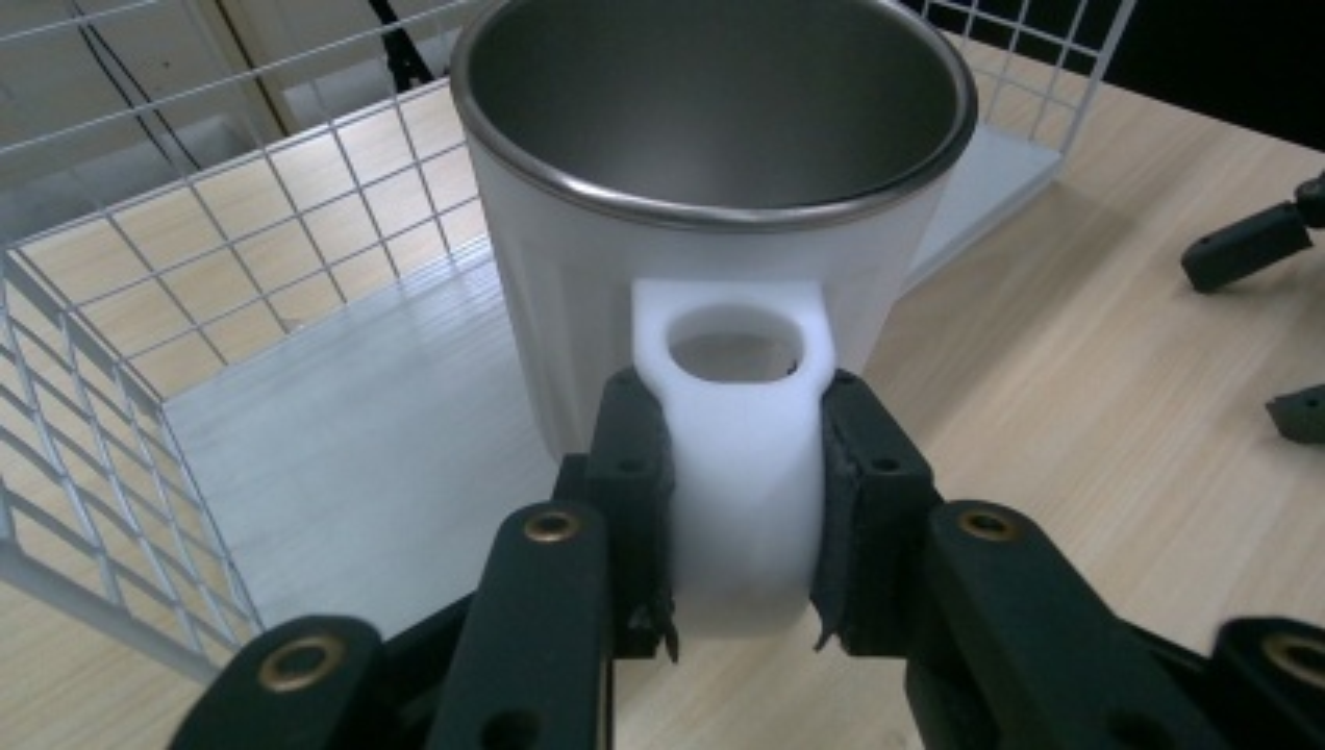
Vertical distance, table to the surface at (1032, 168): 16 mm
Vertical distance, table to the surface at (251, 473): 15 mm
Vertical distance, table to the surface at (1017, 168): 16 mm
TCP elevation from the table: 115 mm
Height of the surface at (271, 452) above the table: 15 mm
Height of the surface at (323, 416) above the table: 15 mm
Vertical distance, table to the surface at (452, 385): 15 mm
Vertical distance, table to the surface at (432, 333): 15 mm
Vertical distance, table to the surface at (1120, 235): 0 mm
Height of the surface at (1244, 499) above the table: 0 mm
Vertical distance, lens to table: 207 mm
